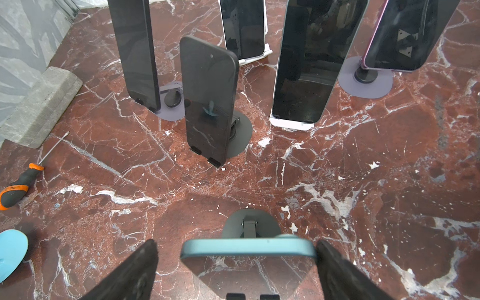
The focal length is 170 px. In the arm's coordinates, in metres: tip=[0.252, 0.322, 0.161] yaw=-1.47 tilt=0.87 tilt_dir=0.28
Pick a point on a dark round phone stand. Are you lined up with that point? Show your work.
Dark round phone stand: at (270, 223)
Where the gripper would land, going straight down: (231, 248)
Offset right in the picture ≈ 0.023 m
Offset up in the picture ≈ 0.012 m
Picture right, in the arm's axes = (cos(yaw), sin(yaw)) = (cos(-1.47), sin(-1.47)) = (0.101, -0.995)
Picture up, in the arm's axes = (-sin(yaw), cos(yaw)) = (0.995, 0.101)
Move = offset right * picture right + offset up * picture up = 0.023 * (0.101, -0.995) + 0.012 * (0.995, 0.101) = (0.014, -0.022) m
New position = tip + move = (0.252, 0.322) + (0.014, -0.022) = (0.266, 0.300) m
Length of the move = sqrt(0.014^2 + (-0.022)^2) = 0.026 m
Lined up (within 0.02 m)? 0.026 >= 0.02, so no
